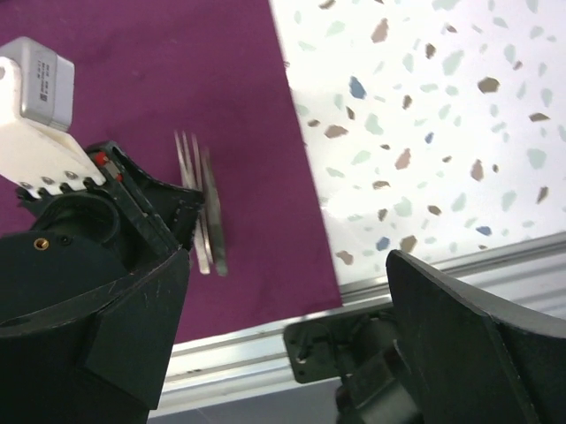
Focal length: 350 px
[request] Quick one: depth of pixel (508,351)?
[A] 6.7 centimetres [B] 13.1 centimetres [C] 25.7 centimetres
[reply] A
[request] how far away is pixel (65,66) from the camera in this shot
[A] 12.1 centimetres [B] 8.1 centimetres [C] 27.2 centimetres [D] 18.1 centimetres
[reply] D
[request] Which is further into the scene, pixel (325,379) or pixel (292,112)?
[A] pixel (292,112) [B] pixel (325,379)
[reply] B
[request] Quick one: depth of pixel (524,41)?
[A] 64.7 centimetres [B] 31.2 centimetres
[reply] B
